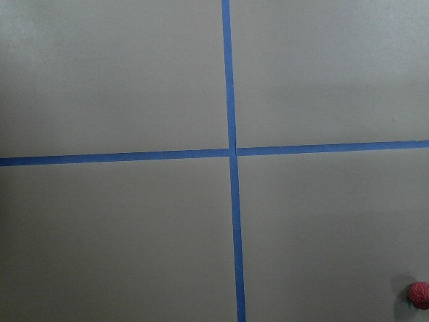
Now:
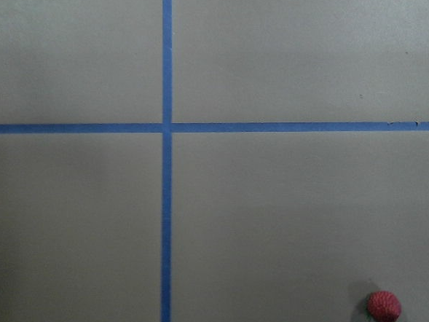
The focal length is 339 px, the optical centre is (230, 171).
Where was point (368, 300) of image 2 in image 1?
[409, 289]
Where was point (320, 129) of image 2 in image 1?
[360, 148]
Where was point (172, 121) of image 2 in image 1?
[237, 146]
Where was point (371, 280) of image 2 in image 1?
[409, 274]
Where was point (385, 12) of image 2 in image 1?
[410, 47]
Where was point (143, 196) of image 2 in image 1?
[217, 210]
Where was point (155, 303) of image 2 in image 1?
[231, 299]
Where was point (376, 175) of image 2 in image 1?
[409, 185]
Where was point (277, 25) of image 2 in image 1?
[320, 62]
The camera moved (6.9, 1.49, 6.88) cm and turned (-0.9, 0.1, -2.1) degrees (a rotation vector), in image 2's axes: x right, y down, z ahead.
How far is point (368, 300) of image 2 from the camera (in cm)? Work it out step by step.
Same point in image 1: (409, 289)
Lens distortion: small
Without the rotation = (409, 289) rotated by (0.9, -0.1, 2.1) degrees = (403, 289)
Shift in x = 403 − 368 = 35 px
Pixels from centre = 403 − 230 = 173 px
Depth = (focal length × move right − pixels from centre × move ahead) / shift = (339 × 6.9 − 173 × 6.88) / 35 = (2339.1 − 1190.24) / 35 = 1148.86 / 35 = 32.8 cm
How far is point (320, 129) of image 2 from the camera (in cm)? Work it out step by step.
Same point in image 1: (360, 148)
Lens distortion: small
Without the rotation = (360, 148) rotated by (0.9, -0.1, 2.1) degrees = (360, 147)
Shift in x = 360 − 320 = 40 px
Pixels from centre = 360 − 230 = 130 px
Depth = (focal length × move right − pixels from centre × move ahead) / shift = (339 × 6.9 − 130 × 6.88) / 40 = (2339.1 − 894.4) / 40 = 1444.7 / 40 = 36.1 cm
